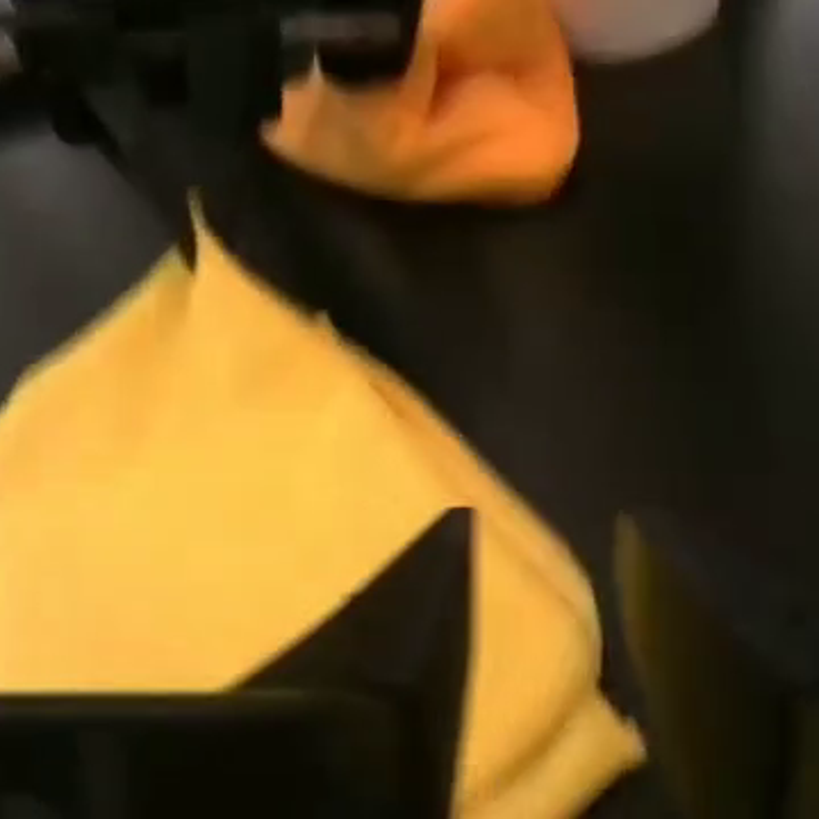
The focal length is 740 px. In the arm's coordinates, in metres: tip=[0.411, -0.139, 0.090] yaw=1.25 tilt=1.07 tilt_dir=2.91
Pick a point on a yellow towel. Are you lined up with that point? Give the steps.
Yellow towel: pixel (212, 467)
Spot straight below the gripper: (590, 733)
Gap right in the picture ≈ -0.114 m
Gap up in the picture ≈ 0.089 m
Picture right, in the arm's axes = (cos(yaw), sin(yaw)) = (cos(1.25), sin(1.25)) = (0.315, 0.949)
Picture up, in the arm's axes = (-sin(yaw), cos(yaw)) = (-0.949, 0.315)
Move = gap right × picture right + gap up × picture up = -0.114 × (0.315, 0.949) + 0.089 × (-0.949, 0.315) = (-0.120, -0.080) m
New position = tip + move = (0.411, -0.139) + (-0.120, -0.080) = (0.291, -0.219) m
Length of the move = √((-0.120)² + (-0.080)²) = 0.144 m
Lined up (within 0.02 m)? 0.144 ≥ 0.02, so no
